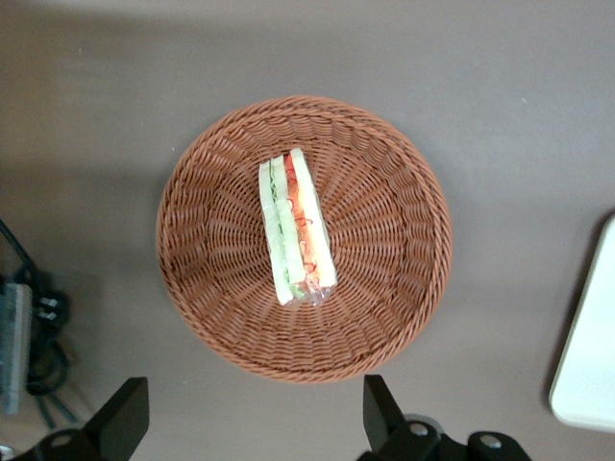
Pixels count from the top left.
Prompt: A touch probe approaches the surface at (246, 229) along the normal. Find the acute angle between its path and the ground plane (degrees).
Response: About 82 degrees.

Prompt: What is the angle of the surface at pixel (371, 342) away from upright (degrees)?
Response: About 31 degrees.

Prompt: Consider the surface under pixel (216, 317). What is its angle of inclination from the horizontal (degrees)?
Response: About 55 degrees.

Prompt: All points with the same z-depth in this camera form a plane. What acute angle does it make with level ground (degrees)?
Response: About 12 degrees.

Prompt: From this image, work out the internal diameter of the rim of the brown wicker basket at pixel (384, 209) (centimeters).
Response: About 27.3 cm.

